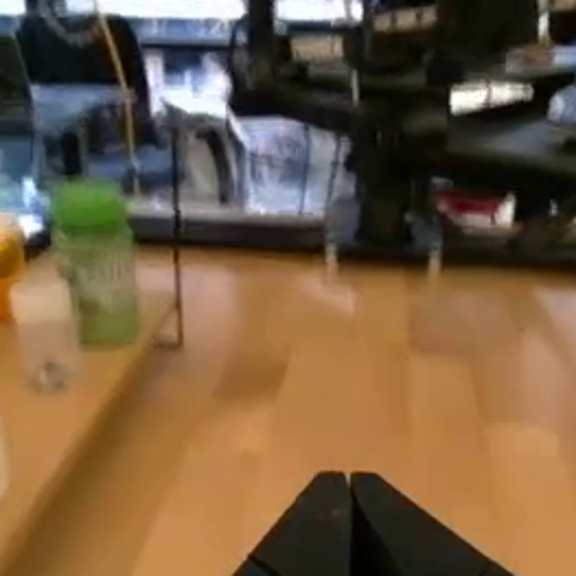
Input: If the left and right halves of the photo were swapped, would the green bottle at (95, 257) end up in the left half?
Output: no
Input: From the camera's own point of view, is the green bottle at (95, 257) toward its right or left?
Output: left
